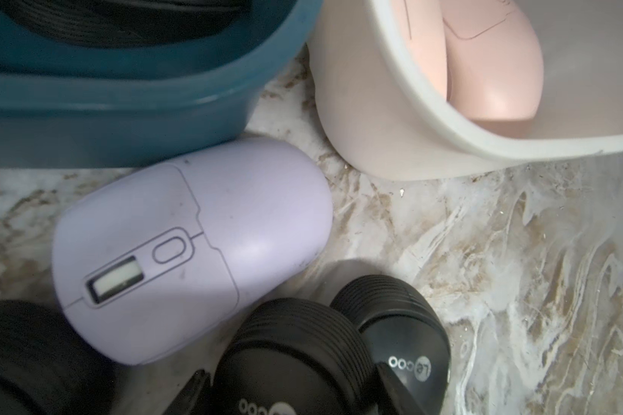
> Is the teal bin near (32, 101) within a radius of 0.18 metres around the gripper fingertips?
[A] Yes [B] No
A
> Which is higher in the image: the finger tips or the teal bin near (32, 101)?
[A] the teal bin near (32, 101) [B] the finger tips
A
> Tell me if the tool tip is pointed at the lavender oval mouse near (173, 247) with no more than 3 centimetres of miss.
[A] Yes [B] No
B
